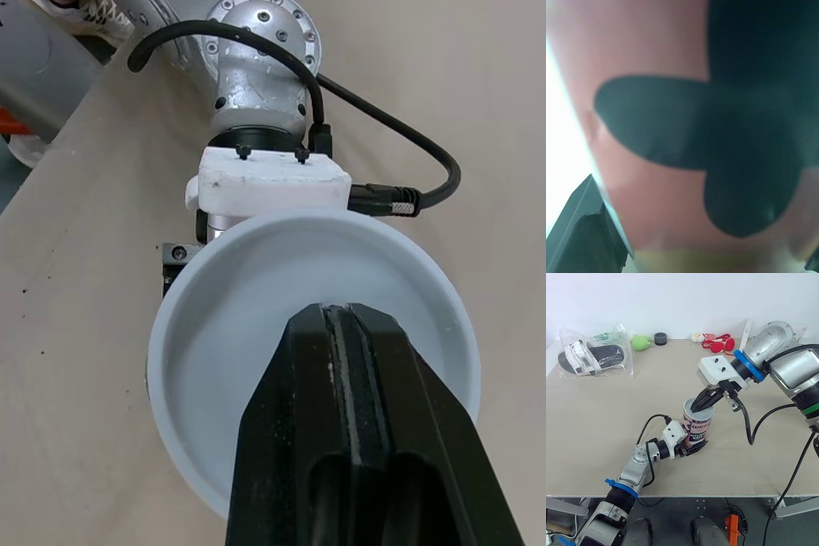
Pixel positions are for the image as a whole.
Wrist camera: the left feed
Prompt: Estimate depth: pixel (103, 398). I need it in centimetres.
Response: 21.4 centimetres

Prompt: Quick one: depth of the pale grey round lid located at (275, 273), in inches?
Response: 4.0 inches

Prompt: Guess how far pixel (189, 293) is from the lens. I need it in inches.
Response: 3.7 inches

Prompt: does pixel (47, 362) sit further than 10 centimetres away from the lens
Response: yep

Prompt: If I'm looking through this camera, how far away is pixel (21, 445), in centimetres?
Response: 20.5 centimetres

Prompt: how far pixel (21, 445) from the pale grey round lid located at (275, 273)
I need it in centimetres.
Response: 17.3 centimetres

